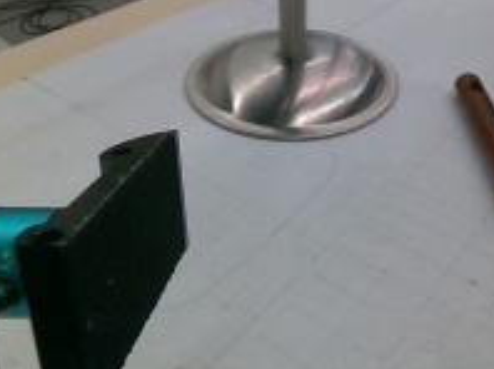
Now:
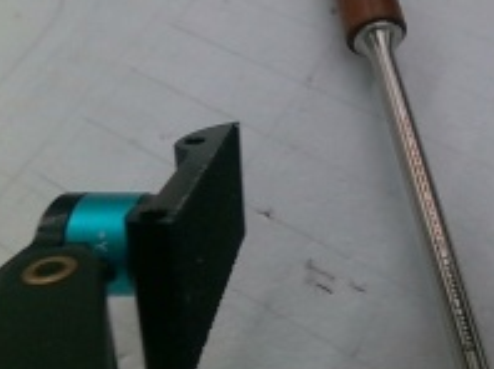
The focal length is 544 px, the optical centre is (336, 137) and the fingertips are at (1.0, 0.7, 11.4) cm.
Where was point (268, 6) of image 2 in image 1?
[454, 181]
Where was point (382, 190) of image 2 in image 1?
out of view
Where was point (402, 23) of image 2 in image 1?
out of view
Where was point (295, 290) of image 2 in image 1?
out of view
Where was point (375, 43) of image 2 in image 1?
out of view
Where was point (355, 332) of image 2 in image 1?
out of view
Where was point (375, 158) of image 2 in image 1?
out of view
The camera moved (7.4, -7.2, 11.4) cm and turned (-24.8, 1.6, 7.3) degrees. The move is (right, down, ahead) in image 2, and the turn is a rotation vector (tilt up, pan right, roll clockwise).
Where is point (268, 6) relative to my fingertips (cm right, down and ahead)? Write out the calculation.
In image 1: (454, 181)
Lens distortion: small
With the camera's turn undone = (454, 181) rotated by (24.8, -1.6, -7.3) degrees = (435, -78)
Shift in x = 435 - 268 = 167 px
Pixels from centre = 435 - 336 = 99 px
Depth = (focal length · move right - pixels from centre · move ahead) / shift = (544 · 7.4 - 99 · 11.4) / 167 = (4025.6 - 1128.6) / 167 = 2897 / 167 = 17.3 cm
Right of the camera = (x - centre x) · depth / focal length = (268 - 336) · 17.3 / 544 = -2.2 cm
Down from the camera = (y - centre y) · depth / focal length = (6 - 137) · 17.3 / 544 = -4.2 cm
Offset = (right, down, depth) - fingertips = (-2.2, -4.2, 17.3) - (1.0, 0.7, 11.4) = (-3.2, -4.9, 5.9) cm
Would the fingertips close on that exact spot? no
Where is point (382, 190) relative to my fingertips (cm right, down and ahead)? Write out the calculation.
In image 1: out of view, so can't triangulate
Depth by eye ≈ 14.2 cm
Right of the camera = (x - centre x) · depth / focal length = (382 - 336) · 14.2 / 544 = 1.2 cm
Down from the camera = (y - centre y) · depth / focal length = (190 - 137) · 14.2 / 544 = 1.4 cm
Offset = (right, down, depth) - fingertips = (1.2, 1.4, 14.2) - (1.0, 0.7, 11.4) = (0.2, 0.7, 2.8) cm
Would the fingertips close on that exact spot? no
